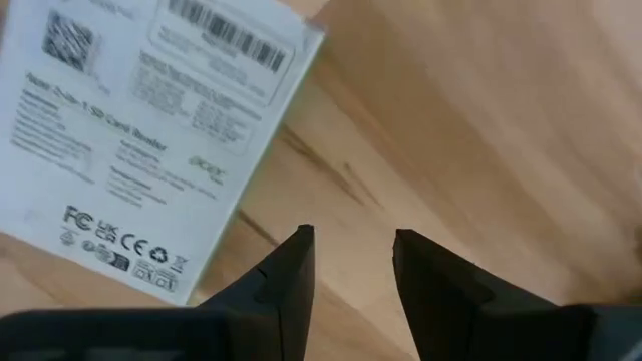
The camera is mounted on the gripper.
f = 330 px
how far is it the point at (512, 182) to the point at (228, 273)
In cm, please. Answer: 12.2
How far back from the lens is the point at (512, 182) (cm)? Answer: 12.4
What's the camera's distance to the point at (353, 249) (cm)? Answer: 13.6
Based on this photo, what's the distance between the point at (10, 321) and the point at (200, 264) (cm)? Answer: 10.0
